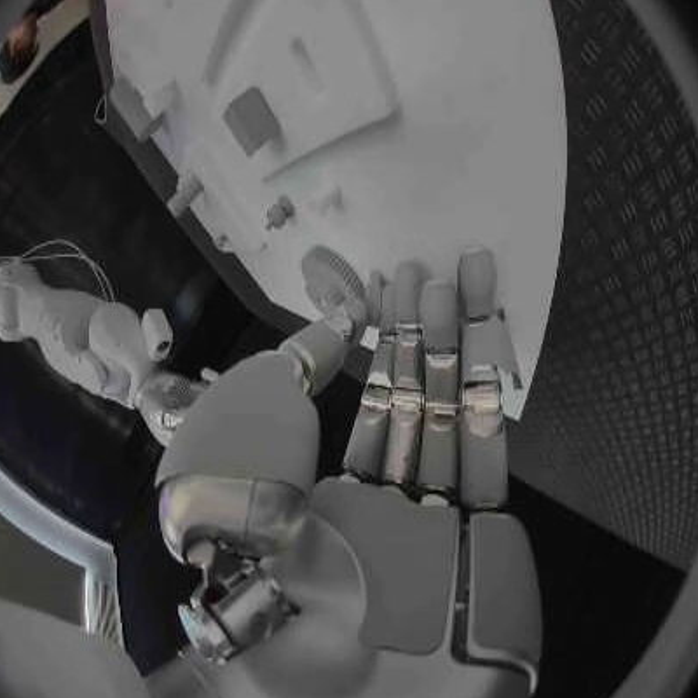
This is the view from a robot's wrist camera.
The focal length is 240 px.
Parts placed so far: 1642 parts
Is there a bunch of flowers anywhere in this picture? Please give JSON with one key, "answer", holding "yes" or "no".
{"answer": "no"}
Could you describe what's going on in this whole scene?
A grey robotic hand with jointed fingers reaches toward a pale tabletop that holds several small parts, including a round ridged disc near the thumb. Another robot hand or arm is visible at the left, and a dark patterned surface lies to the right. The view is rounded and dark at the edges, like a wide-angle lens.
what depth is the point at 192,114 at
Round it.
about 12 cm
I need to know if the gear at 335,283 is closer than 10 cm to the camera.
no
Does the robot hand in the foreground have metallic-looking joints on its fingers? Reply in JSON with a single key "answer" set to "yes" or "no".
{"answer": "yes"}
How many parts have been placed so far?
1642 parts
